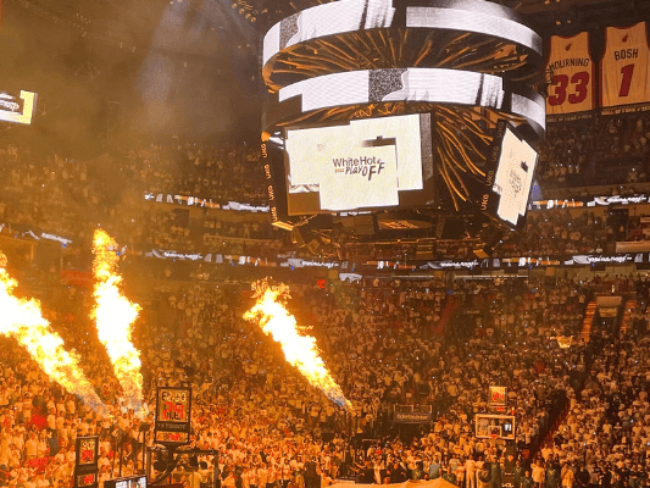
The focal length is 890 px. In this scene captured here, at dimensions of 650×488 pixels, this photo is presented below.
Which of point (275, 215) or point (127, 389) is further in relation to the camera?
point (127, 389)

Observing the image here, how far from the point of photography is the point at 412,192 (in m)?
13.3

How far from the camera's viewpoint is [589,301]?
2940 cm

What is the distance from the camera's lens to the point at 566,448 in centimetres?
2068

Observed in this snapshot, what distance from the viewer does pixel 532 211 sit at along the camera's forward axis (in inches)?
1270

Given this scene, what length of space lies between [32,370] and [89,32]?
12401 mm

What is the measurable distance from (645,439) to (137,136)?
2078 cm

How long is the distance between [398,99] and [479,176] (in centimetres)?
235

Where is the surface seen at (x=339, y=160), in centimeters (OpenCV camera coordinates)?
(23, -131, 1394)

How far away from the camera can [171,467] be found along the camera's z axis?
1525 centimetres

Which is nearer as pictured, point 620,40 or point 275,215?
point 275,215

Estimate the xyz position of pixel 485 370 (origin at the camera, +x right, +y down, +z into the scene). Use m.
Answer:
(4.67, 3.66, 25.80)

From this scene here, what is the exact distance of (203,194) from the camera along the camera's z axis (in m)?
33.5

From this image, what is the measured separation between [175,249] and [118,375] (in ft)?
26.4

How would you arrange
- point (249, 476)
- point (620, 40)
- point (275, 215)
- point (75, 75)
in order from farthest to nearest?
point (75, 75) → point (620, 40) → point (249, 476) → point (275, 215)

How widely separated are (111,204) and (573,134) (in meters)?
16.6

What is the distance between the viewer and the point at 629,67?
78.2 ft

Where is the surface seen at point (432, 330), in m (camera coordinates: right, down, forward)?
(3.67, 2.94, 30.44)

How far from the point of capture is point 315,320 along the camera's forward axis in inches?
1235

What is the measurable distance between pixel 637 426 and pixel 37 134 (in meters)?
20.3

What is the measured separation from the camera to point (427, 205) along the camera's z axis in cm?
1330

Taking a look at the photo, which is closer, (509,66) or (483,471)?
(509,66)

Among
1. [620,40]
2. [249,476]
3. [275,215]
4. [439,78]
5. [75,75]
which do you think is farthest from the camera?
[75,75]
